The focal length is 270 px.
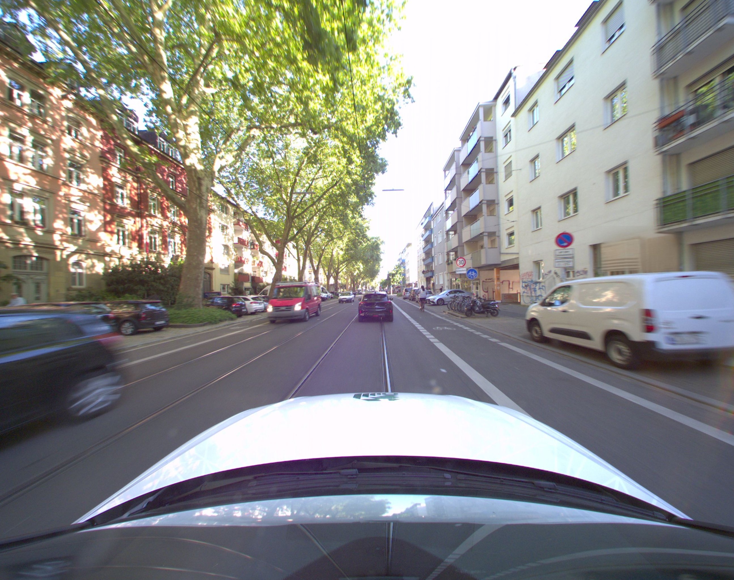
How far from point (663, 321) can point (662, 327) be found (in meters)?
0.13

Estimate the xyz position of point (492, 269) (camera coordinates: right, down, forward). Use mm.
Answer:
(12172, -1904, 27872)

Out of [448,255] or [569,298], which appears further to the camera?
[448,255]

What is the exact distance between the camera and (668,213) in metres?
9.44

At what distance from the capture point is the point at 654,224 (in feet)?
34.0

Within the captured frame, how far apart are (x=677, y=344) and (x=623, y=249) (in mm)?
10379

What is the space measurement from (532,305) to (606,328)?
8.83ft

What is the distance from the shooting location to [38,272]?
1685 cm

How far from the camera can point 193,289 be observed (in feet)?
49.6

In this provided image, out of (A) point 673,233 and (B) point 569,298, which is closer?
(B) point 569,298

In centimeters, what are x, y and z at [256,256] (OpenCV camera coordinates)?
(-2064, -561, 4909)

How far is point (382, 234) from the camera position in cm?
7056

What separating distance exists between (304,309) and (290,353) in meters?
7.53

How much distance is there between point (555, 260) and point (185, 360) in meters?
12.1

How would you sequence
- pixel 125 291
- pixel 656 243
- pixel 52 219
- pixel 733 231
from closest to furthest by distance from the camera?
pixel 733 231, pixel 656 243, pixel 52 219, pixel 125 291

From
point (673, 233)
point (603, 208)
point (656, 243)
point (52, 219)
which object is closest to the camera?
point (673, 233)

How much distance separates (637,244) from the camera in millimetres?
11857

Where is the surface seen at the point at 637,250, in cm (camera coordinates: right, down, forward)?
(1149, -161, 1189)

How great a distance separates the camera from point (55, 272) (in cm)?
1762

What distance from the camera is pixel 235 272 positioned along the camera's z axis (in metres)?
43.4

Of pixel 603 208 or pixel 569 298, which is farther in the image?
pixel 603 208

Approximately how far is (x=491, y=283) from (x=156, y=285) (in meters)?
30.7

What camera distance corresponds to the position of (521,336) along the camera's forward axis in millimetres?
8918
